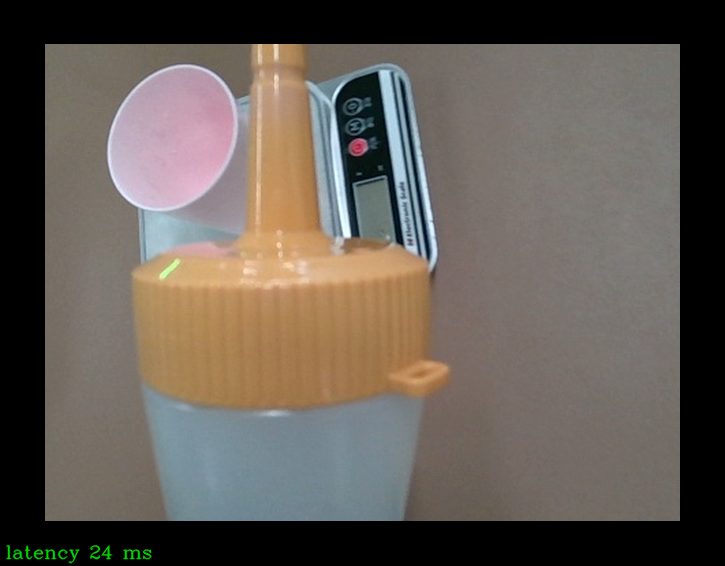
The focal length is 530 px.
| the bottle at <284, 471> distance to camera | 0.078 m |
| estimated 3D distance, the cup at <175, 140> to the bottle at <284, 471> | 0.273 m |
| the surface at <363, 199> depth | 0.338 m |
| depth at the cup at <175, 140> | 0.308 m |
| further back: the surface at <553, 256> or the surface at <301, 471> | the surface at <553, 256> |
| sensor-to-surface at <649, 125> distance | 0.314 m |
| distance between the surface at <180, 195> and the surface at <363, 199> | 0.111 m |
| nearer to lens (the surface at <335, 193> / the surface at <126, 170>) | the surface at <126, 170> |
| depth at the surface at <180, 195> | 0.314 m |
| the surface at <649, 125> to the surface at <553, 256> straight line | 0.093 m |
